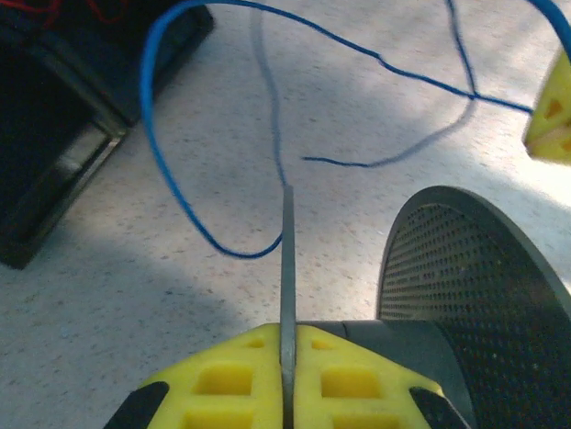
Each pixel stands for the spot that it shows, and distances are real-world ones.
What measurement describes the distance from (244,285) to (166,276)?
0.058 meters

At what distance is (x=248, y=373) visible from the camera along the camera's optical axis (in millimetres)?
71

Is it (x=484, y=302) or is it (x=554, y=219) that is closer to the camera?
(x=484, y=302)

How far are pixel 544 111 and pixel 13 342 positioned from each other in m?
0.314

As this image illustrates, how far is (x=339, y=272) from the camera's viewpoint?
0.938 ft

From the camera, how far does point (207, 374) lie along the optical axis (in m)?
0.071

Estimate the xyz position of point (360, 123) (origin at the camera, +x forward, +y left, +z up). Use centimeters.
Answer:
(33.1, -6.9, 8.4)

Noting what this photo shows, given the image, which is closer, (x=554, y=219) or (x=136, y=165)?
(x=136, y=165)

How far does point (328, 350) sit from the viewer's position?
7.7cm

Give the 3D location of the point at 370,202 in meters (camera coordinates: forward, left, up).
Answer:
(0.309, -0.073, 0.010)

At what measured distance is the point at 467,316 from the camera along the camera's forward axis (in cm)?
11.2

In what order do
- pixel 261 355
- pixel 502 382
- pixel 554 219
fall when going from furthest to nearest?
pixel 554 219 > pixel 502 382 > pixel 261 355

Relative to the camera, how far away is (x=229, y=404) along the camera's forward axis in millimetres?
59

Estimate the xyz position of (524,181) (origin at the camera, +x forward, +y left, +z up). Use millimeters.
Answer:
(344, -231, 32)

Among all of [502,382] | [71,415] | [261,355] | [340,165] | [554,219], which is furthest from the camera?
[554,219]

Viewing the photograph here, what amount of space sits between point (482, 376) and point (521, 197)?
0.297m

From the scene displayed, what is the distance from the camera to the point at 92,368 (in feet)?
0.775

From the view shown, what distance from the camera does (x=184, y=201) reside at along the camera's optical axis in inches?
10.91

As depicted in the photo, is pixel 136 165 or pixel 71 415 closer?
pixel 71 415

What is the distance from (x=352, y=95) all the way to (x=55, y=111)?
251 mm

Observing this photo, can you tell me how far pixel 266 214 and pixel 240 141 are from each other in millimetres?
68

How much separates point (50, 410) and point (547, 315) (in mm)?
275

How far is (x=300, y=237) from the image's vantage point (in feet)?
0.948
